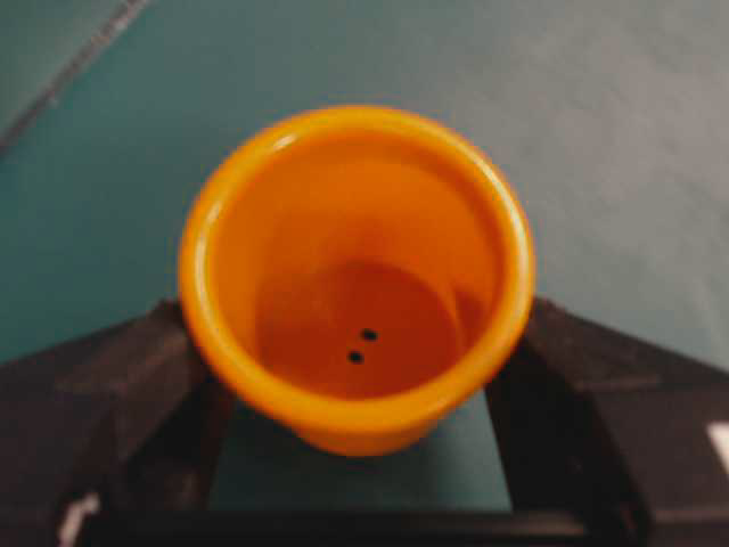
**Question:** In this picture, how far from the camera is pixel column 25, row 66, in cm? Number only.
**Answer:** 18.8

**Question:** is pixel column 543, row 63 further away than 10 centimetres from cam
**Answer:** Yes.

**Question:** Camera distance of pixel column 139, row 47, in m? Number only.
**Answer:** 0.197

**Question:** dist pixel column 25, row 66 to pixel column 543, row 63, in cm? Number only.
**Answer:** 13.8

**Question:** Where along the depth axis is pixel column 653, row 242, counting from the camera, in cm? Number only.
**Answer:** 17.0

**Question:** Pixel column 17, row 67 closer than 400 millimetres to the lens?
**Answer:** Yes.

